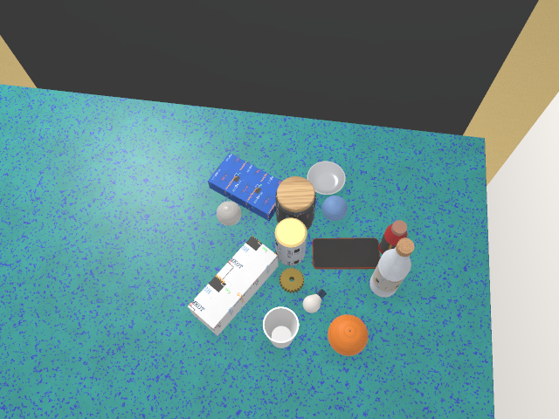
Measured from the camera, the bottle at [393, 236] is 1.05 m away.
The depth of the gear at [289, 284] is 1.09 m.
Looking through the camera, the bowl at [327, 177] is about 1.22 m away.
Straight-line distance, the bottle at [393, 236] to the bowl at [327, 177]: 0.25 m.
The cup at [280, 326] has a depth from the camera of 1.06 m.
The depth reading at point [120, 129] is 1.29 m.
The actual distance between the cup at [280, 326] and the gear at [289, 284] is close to 0.09 m.
